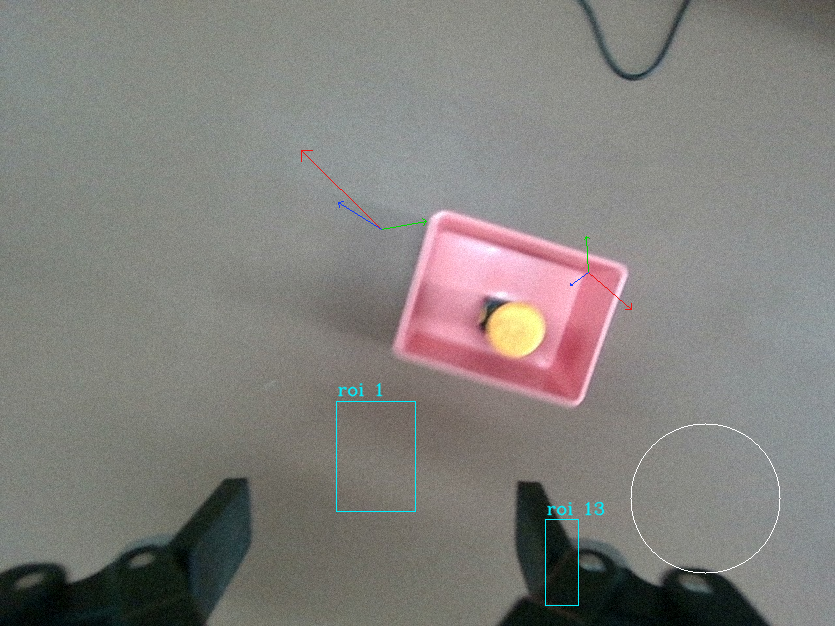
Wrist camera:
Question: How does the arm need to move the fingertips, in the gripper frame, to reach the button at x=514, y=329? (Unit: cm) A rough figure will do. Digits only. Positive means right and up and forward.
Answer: [8, 3, 19]

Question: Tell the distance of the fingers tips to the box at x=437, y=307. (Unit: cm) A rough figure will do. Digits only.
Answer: 28

